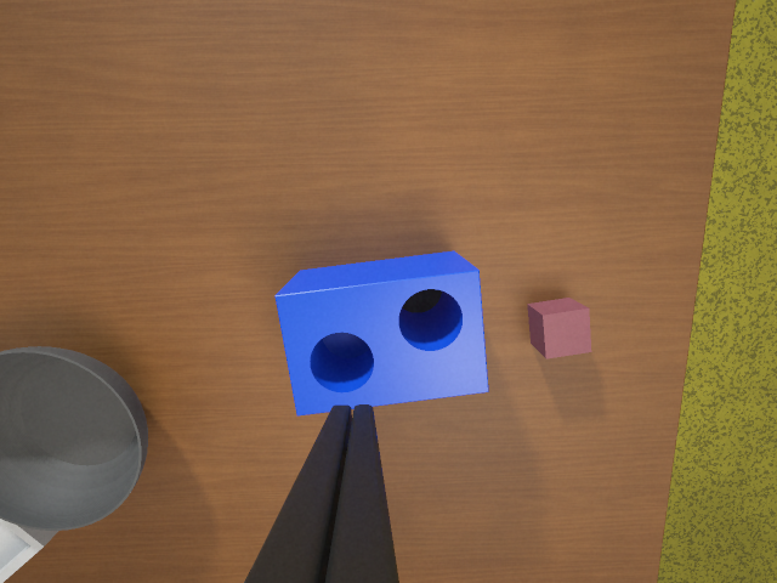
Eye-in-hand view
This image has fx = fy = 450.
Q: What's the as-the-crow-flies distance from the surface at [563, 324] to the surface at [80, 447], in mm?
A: 314 mm
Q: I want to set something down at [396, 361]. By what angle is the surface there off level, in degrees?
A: 0 degrees
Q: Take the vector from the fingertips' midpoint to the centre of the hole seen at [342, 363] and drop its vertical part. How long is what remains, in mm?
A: 19 mm
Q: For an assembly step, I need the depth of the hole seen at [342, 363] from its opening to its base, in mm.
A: 47 mm
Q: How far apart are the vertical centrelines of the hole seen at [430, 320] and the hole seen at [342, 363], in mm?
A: 47 mm
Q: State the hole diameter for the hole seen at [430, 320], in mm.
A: 31 mm
